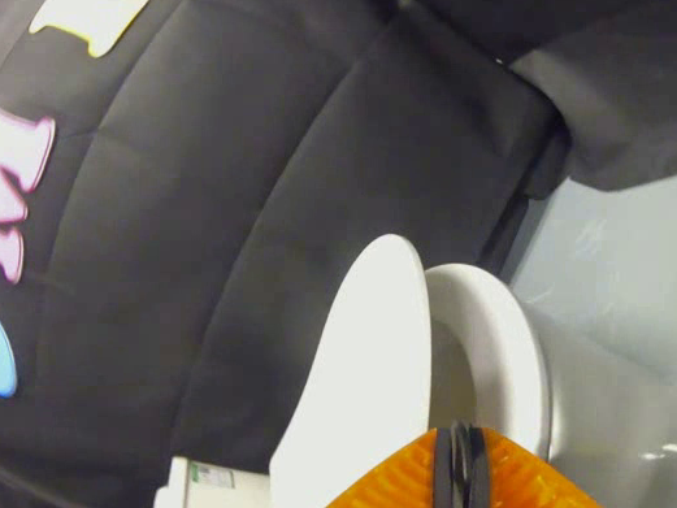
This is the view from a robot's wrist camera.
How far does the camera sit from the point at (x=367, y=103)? 82.4 cm
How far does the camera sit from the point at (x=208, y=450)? 99.2 cm
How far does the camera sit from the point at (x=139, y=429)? 92.0 cm
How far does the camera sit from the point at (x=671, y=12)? 36.0 cm
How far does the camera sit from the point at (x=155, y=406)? 91.7 cm
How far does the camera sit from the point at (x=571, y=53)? 61.2 cm
